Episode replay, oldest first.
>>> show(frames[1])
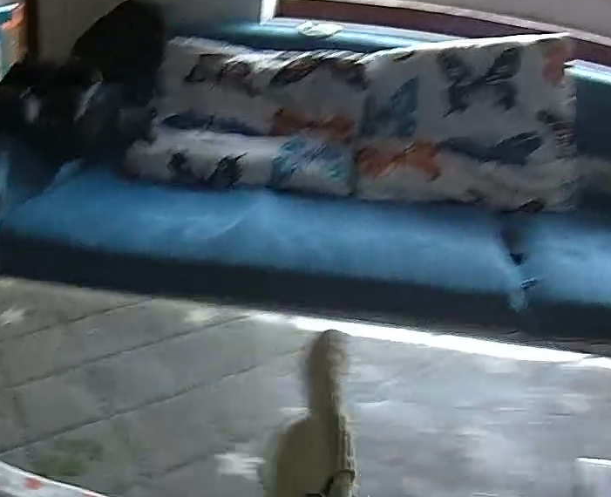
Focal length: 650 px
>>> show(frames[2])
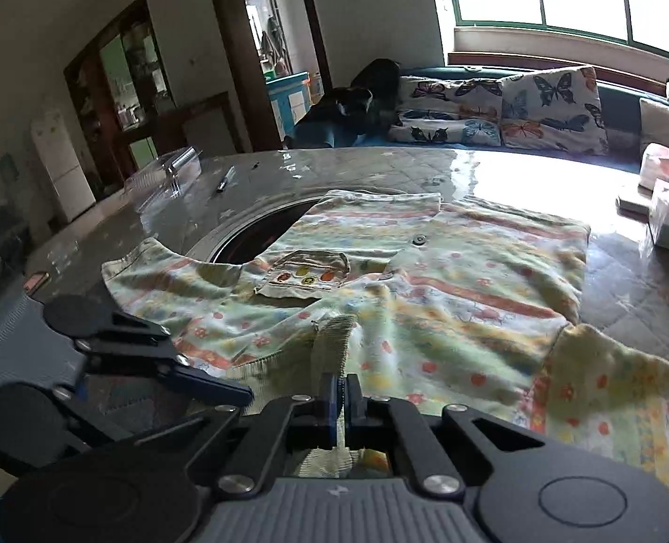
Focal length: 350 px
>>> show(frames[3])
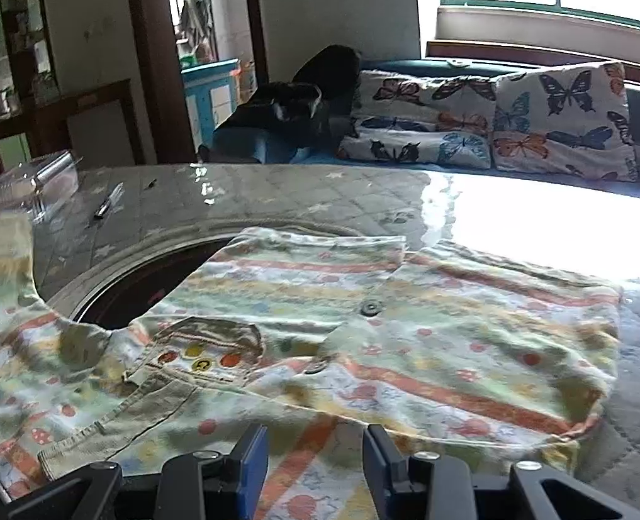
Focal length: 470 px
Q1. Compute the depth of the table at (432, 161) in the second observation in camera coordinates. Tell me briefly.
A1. Roughly 0.52 m from the viewpoint.

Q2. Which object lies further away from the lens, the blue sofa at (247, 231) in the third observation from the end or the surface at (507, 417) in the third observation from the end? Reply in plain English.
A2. The blue sofa at (247, 231) in the third observation from the end, I'd say.

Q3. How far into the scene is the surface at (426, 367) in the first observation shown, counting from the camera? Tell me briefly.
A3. Roughly 0.40 m.

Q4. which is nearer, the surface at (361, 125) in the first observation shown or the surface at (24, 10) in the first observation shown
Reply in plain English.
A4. The surface at (361, 125) in the first observation shown, by the look of it.

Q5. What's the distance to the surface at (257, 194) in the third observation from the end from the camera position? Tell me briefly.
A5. Estimated at 1.54 m.

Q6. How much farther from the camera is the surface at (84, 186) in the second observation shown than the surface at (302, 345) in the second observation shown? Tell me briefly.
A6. Close to 3.35 m.

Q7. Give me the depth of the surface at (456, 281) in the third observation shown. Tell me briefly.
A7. Estimated at 0.34 m.

